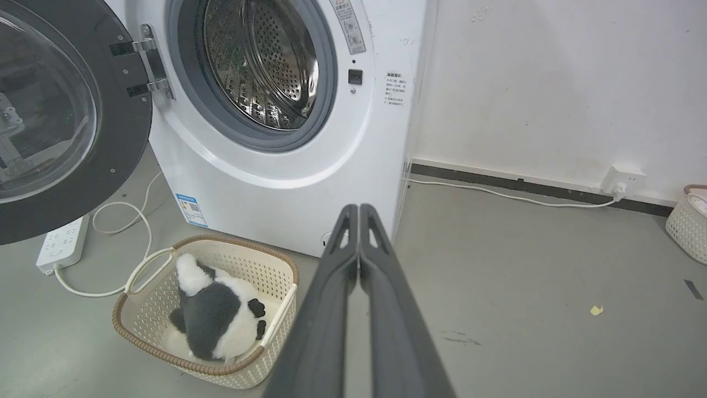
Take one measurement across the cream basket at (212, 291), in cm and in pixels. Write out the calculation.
Real span: about 25.5 cm
Edges: (180, 368), (235, 240)
Span in pixels = sqrt((235 - 180)^2 + (368 - 240)^2) = 139 px
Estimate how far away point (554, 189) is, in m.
0.956
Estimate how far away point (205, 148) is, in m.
0.625
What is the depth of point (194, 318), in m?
0.495
